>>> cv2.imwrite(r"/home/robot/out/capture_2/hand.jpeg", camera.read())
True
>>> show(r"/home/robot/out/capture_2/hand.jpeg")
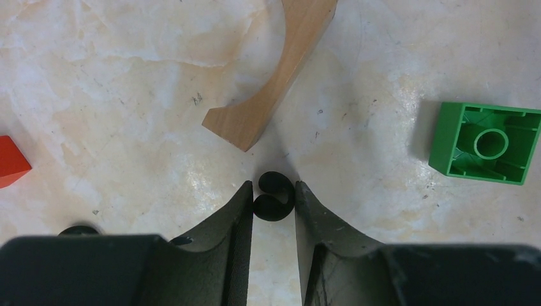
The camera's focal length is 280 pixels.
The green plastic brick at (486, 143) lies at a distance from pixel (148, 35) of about 17.3cm.
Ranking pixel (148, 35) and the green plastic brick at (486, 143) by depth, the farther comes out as pixel (148, 35).
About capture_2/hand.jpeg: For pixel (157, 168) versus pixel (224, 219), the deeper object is pixel (157, 168).
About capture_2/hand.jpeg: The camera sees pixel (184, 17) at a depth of 14.1cm.
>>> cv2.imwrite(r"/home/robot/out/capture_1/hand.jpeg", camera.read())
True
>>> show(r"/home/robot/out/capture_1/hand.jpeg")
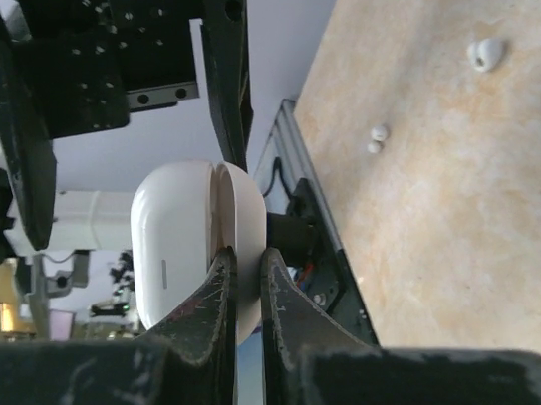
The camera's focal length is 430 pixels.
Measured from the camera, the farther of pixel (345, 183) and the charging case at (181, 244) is pixel (345, 183).
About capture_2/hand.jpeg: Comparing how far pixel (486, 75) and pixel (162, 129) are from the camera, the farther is pixel (162, 129).
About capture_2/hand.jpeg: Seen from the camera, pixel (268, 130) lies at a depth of 14.8cm.
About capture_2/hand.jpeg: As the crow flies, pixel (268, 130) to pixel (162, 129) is 6.1cm.
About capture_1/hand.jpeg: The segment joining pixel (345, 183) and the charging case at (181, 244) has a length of 36.9cm.
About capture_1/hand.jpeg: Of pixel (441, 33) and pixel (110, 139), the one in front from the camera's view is pixel (441, 33).
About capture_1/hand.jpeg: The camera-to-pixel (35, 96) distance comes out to 18.8cm.
